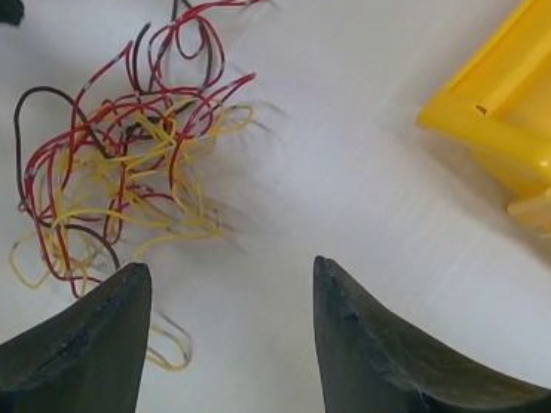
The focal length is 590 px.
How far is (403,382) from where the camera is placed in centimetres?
7.4

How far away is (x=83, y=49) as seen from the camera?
28.2 centimetres

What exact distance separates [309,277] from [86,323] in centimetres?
16.4

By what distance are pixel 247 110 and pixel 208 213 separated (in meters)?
0.050

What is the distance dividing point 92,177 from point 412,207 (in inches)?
5.77

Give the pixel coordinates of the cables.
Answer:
[128, 156]

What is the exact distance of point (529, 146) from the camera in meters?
0.178

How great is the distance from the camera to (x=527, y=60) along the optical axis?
0.208 m

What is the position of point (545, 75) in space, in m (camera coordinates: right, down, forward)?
(0.112, -0.054, 0.246)

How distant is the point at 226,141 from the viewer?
0.267 m

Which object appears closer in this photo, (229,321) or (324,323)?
(324,323)

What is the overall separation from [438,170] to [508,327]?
7.0 centimetres

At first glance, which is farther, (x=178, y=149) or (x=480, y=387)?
(x=178, y=149)

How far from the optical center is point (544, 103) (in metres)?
0.245

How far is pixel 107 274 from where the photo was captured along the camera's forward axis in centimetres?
26.9

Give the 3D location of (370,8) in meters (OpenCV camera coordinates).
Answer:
(0.042, -0.089, 0.264)

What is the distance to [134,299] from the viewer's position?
0.126 metres

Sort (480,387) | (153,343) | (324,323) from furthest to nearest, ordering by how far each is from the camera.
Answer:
(153,343)
(324,323)
(480,387)
